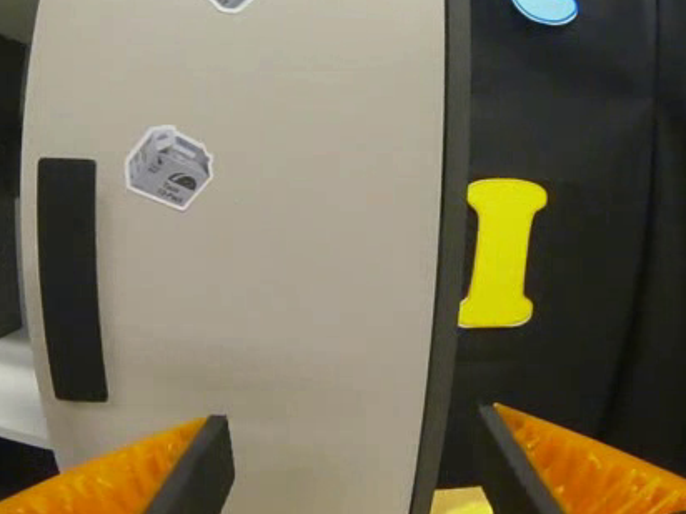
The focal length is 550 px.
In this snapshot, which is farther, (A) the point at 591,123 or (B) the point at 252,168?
(A) the point at 591,123

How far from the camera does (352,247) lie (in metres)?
0.340

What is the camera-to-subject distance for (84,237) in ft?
1.002

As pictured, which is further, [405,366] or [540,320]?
[540,320]

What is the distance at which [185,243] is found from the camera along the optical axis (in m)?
0.324

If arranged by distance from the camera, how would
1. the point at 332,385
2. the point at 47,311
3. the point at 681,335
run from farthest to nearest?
the point at 681,335
the point at 332,385
the point at 47,311

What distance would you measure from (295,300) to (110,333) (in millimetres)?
126

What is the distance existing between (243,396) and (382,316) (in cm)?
11.3

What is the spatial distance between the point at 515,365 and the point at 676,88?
754mm

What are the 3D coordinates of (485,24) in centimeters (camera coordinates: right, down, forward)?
(28.4, -51.0, 92.8)

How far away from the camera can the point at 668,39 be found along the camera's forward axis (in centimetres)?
93.7

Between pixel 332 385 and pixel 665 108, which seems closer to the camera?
pixel 332 385

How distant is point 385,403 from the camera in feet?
1.203

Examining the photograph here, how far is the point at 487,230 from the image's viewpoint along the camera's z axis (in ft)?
3.283

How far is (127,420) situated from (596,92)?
1.062 meters

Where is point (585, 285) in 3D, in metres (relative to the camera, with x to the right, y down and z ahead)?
(0.506, 0.082, 1.044)

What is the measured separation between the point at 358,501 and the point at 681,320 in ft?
2.901

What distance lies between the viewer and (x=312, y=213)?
1.088 feet

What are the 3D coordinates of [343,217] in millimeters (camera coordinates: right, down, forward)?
(1, -28, 335)

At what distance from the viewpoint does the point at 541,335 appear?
3.451 feet

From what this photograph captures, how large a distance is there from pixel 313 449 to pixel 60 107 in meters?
0.315

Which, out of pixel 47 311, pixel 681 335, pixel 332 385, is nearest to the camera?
pixel 47 311

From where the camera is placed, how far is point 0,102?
1.830 ft
